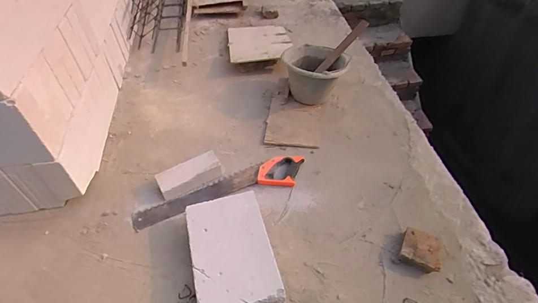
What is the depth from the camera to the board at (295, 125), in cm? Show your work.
Edge pixels: (265, 121), (321, 121)
Physical size across the line of sight ≈ 21.4 cm
Size in pixels = 321 - 265 = 56 px
Focal length ≈ 320 px
Depth = focal length · physical size / size in pixels = 320 · 21.4 / 56 = 122.3 cm
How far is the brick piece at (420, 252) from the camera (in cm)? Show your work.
Edge pixels: (400, 247), (441, 261)
Physical size across the line of sight ≈ 11.6 cm
Size in pixels = √((441 - 400)² + (261 - 247)²) = 43 px
Depth = focal length · physical size / size in pixels = 320 · 11.6 / 43 = 86.3 cm
